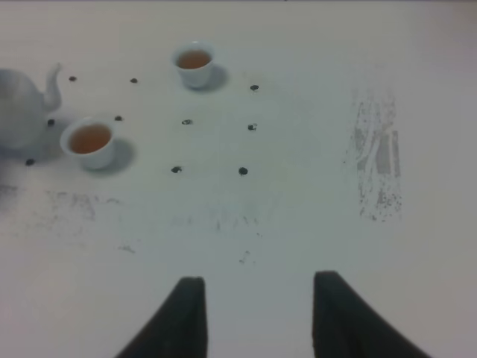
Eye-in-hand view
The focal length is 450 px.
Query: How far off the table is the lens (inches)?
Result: 14.0 inches
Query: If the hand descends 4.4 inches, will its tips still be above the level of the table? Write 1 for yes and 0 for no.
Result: 1
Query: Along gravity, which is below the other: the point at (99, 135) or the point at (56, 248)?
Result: the point at (56, 248)
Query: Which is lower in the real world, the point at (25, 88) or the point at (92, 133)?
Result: the point at (92, 133)
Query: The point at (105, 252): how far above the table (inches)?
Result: 0.0 inches
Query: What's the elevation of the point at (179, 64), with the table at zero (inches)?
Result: 1.3 inches
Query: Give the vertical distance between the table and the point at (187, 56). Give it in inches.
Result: 1.4 inches
